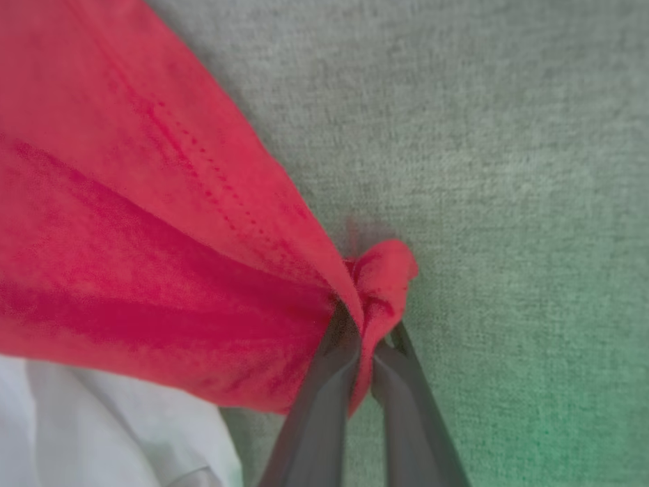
Prompt: Please report the distance between the lens and pixel (521, 51).
Response: 65 millimeters

Prompt: Please determine how far apart pixel (510, 186) and pixel (489, 29) are.
Response: 32 millimeters

Prompt: What's the z-distance of pixel (264, 45) from the camera?
Response: 81 millimeters

Prompt: how far away is pixel (521, 51) from pixel (408, 186)
Response: 36 millimeters

